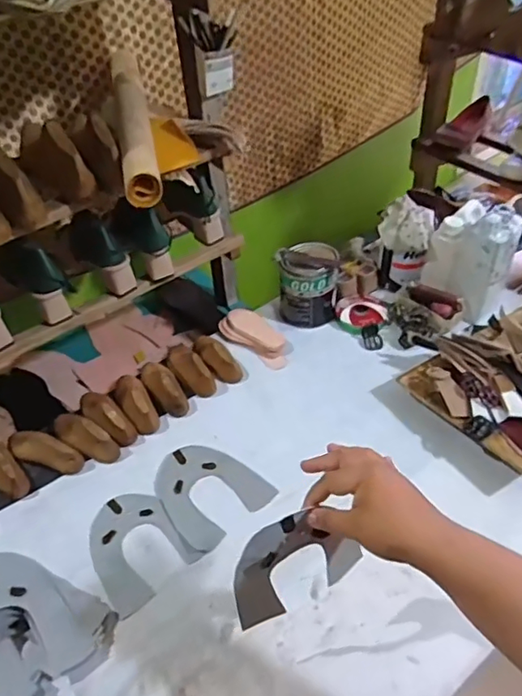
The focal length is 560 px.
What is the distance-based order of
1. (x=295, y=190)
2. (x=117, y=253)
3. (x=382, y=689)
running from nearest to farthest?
(x=382, y=689) → (x=117, y=253) → (x=295, y=190)

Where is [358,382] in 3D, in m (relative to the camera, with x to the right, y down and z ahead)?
(0.174, 0.062, 0.993)

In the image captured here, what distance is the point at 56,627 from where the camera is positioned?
0.676 m

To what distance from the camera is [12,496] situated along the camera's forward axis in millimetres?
849

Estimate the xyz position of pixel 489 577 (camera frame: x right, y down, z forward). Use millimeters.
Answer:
(184, 185, 440)

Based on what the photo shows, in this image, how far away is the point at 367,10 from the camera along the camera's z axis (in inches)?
60.91

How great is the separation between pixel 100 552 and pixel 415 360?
2.035 ft

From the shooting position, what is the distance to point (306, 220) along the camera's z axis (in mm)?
2004

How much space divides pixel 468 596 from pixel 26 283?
889 mm

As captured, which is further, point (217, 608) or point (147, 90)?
point (147, 90)

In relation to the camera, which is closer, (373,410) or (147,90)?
(373,410)

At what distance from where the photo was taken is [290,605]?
0.694 meters

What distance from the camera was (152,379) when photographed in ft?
3.205

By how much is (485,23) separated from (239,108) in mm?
576

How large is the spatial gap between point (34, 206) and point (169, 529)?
1.658ft

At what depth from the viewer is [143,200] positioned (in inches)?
31.97

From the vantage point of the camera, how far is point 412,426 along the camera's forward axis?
907mm

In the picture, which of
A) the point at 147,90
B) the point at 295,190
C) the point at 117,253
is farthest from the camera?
the point at 295,190

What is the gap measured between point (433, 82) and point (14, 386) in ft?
3.968

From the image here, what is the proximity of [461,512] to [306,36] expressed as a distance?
4.042ft

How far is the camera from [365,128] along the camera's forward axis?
68.98 inches

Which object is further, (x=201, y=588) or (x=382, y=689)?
(x=201, y=588)

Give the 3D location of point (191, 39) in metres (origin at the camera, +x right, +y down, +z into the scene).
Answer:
(-0.114, -0.504, 0.953)
